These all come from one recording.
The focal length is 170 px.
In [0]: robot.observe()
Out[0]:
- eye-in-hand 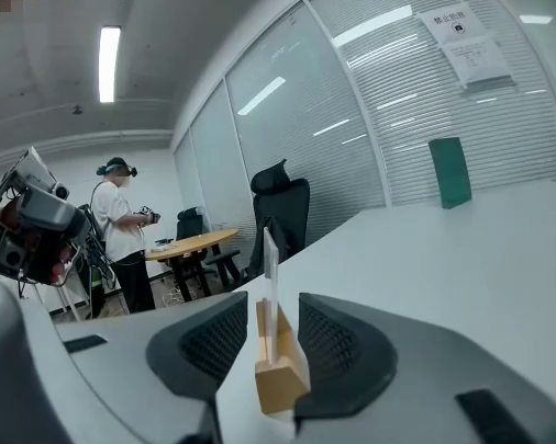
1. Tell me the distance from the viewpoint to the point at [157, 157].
Looks like 2.88m.
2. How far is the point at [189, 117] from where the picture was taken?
About 2.10m from the camera.
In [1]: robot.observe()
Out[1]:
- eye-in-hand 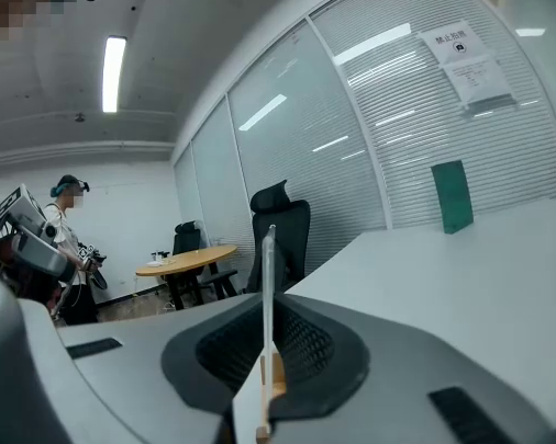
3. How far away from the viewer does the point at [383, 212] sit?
Roughly 0.83m.
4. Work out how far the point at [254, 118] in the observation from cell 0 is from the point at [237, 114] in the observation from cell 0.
I get 0.27m.
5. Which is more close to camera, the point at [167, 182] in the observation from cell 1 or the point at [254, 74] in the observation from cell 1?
The point at [254, 74] in the observation from cell 1 is in front.
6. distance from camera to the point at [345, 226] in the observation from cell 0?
The camera is 0.67m from the point at [345, 226] in the observation from cell 0.
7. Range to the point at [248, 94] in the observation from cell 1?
The depth is 1.32m.
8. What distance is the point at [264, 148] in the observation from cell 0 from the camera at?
The camera is 1.32m from the point at [264, 148] in the observation from cell 0.
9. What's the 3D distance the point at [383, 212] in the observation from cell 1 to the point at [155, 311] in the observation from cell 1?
The distance is about 2.90m.
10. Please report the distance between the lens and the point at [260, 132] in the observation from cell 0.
1.30m or so.
